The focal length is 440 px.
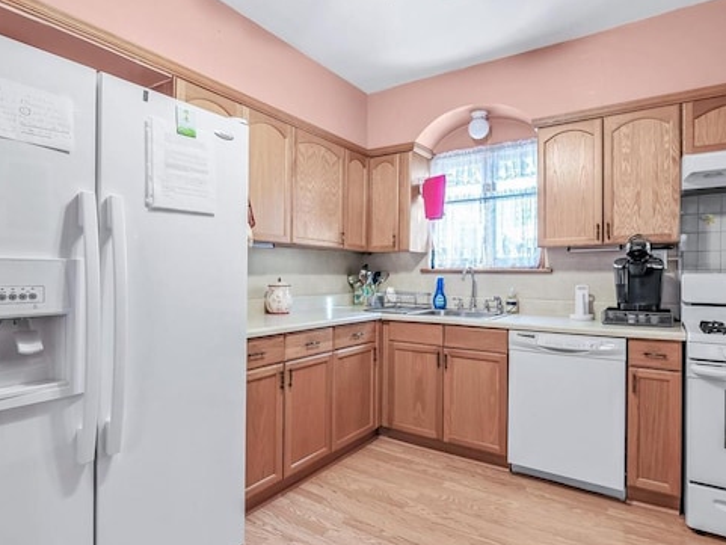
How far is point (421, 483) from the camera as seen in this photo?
2376 millimetres

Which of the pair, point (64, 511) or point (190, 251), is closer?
point (64, 511)

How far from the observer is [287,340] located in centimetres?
230

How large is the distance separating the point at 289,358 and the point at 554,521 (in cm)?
153

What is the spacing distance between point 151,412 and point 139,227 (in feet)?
1.90

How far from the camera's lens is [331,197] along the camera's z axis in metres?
3.25

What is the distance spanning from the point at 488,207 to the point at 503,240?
0.97 feet

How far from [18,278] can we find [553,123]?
9.31ft

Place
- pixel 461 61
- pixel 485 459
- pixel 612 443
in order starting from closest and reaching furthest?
pixel 612 443 → pixel 485 459 → pixel 461 61

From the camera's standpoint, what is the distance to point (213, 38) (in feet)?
8.32

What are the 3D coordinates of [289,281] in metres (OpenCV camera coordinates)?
(-0.53, 0.07, 3.22)

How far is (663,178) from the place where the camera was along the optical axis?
2.38 m

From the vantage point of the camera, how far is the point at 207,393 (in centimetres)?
158

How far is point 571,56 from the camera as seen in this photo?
2.78 meters

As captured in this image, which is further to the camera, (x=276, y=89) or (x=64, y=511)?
(x=276, y=89)

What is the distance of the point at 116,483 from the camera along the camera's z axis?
4.38 feet

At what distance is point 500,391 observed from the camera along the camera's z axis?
2.52 meters

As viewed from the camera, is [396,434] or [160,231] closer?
[160,231]

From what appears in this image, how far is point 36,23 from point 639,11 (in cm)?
300

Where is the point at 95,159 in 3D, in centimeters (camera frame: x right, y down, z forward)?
(-75, -32, 131)

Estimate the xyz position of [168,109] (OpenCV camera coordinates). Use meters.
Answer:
(-0.63, -0.53, 1.49)

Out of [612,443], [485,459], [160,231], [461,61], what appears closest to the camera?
[160,231]

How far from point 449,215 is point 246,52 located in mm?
1839
